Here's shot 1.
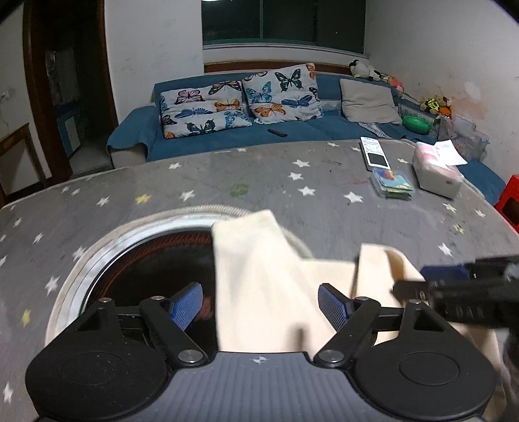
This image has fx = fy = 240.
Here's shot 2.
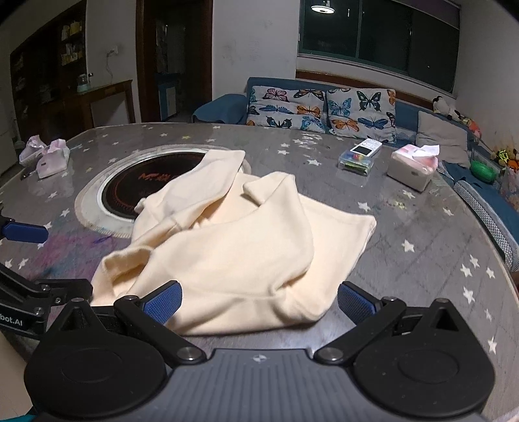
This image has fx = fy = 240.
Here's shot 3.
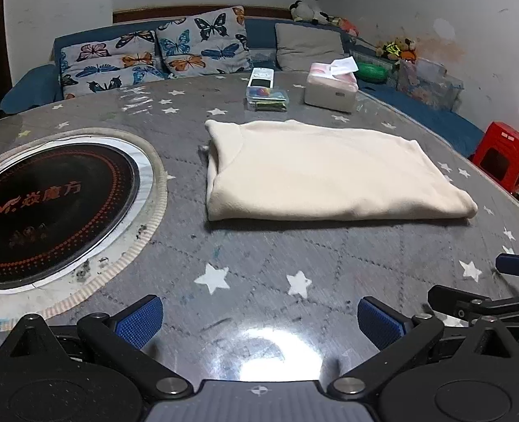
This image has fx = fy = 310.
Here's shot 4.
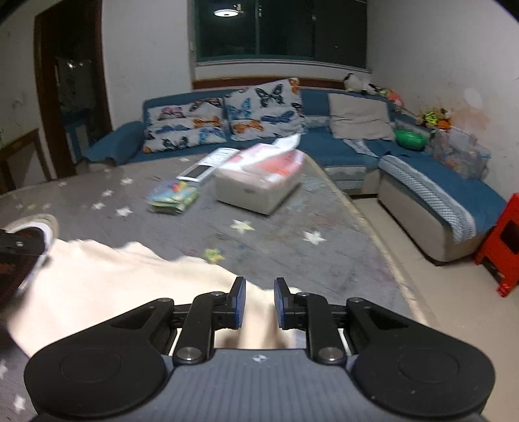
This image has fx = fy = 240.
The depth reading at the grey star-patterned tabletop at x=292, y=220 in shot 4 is 0.310 m.
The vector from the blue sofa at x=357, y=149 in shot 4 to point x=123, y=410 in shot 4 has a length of 1.818 m.
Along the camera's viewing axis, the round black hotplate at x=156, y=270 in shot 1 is 0.250 m out.
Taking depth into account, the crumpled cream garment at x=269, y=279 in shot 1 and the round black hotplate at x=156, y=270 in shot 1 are 0.127 m apart.
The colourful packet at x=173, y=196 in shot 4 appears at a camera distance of 0.333 m.
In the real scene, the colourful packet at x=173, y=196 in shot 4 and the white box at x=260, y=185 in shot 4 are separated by 0.130 m, point to point.
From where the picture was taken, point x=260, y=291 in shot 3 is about 0.203 m away.
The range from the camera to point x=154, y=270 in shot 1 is 0.250 m.
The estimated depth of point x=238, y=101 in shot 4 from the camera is 1.721 m.
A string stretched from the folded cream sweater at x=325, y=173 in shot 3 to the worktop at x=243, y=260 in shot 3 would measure 0.117 m.
